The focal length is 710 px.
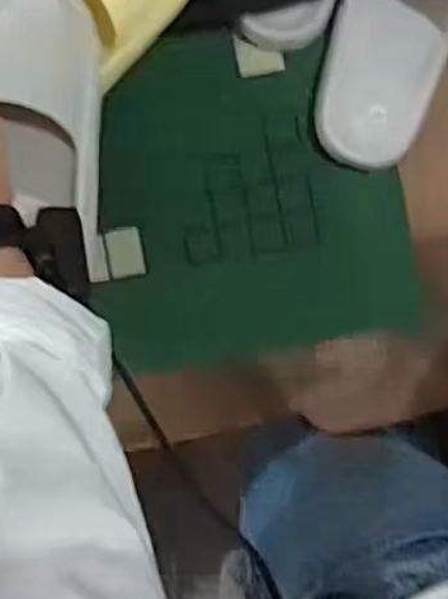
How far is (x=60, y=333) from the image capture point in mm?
390

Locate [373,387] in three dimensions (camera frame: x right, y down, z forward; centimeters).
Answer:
(12.9, 7.3, 62.1)

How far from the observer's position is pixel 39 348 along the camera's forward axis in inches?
14.77

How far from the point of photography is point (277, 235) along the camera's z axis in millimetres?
600

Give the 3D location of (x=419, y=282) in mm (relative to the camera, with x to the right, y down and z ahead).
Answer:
(167, -16, 602)

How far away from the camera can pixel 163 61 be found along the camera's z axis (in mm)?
569

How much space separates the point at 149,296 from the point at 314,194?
162 mm

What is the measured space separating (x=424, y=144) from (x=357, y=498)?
0.953 ft

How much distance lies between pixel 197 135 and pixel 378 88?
6.19 inches

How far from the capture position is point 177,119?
582 millimetres

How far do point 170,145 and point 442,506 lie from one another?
1.110 ft

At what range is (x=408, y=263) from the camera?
600 mm

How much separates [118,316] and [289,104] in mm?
226

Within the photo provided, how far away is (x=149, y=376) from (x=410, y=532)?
24.2 cm

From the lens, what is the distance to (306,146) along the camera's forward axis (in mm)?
590

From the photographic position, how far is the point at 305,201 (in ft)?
1.96

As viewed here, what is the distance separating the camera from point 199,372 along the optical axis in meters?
0.60

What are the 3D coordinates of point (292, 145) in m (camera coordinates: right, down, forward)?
(0.059, -0.132, 0.590)
